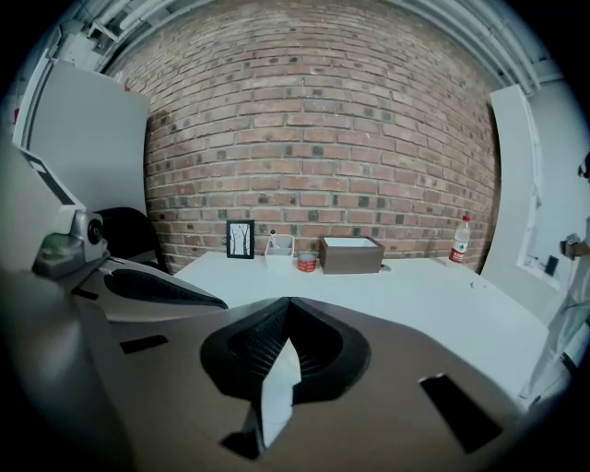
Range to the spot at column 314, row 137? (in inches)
16.8
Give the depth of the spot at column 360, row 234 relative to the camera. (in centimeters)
51.2
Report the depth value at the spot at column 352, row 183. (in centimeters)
46.4
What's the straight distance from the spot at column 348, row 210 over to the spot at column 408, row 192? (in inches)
10.8
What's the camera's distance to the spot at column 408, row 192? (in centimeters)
45.5
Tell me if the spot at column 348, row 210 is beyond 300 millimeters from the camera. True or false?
True
